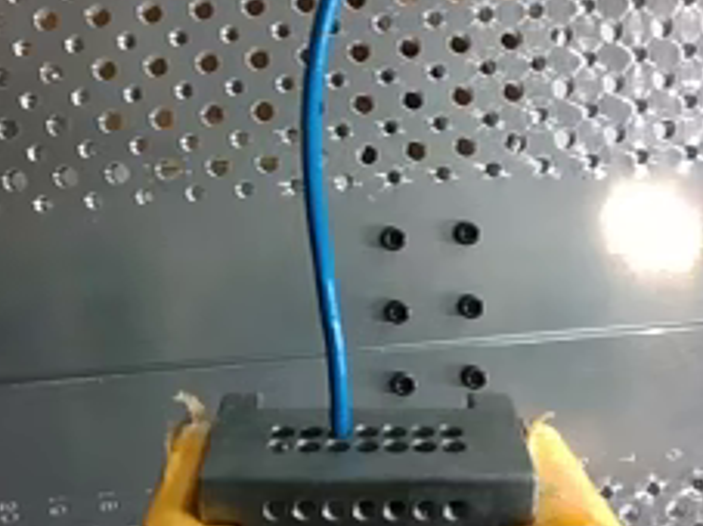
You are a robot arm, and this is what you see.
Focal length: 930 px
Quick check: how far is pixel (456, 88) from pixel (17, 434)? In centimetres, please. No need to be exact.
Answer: 23 centimetres
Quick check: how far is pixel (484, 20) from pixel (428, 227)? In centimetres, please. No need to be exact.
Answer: 8 centimetres
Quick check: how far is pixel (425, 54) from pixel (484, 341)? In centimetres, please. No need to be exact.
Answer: 12 centimetres
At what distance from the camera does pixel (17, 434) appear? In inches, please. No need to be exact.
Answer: 15 inches
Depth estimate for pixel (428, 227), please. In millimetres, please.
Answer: 381 millimetres
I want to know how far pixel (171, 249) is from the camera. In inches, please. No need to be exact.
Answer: 15 inches
